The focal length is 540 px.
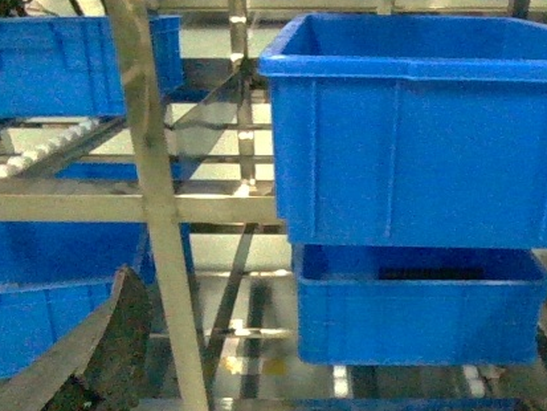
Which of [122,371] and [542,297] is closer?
[122,371]

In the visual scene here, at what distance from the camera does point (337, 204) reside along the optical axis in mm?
464

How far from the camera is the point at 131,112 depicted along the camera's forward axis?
57.7 centimetres

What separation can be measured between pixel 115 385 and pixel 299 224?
1.287 feet

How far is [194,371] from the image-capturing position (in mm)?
804

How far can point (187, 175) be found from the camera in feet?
2.485

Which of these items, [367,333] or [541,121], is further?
[367,333]

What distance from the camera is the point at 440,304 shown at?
885 mm

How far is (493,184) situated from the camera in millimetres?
440

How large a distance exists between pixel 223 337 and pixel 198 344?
287 mm

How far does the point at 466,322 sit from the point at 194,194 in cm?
53.8

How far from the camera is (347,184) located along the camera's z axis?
454 millimetres

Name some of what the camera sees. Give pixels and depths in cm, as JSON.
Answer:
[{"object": "large blue bin", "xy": [464, 133], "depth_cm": 42.2}]

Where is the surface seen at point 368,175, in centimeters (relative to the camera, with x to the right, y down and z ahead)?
(8.1, -2.5, 44.8)

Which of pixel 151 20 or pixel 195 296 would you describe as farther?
pixel 195 296

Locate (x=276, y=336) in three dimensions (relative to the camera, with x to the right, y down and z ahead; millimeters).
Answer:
(9, 268, 1121)

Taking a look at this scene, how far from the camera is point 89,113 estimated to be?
95.6cm

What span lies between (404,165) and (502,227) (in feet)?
0.357
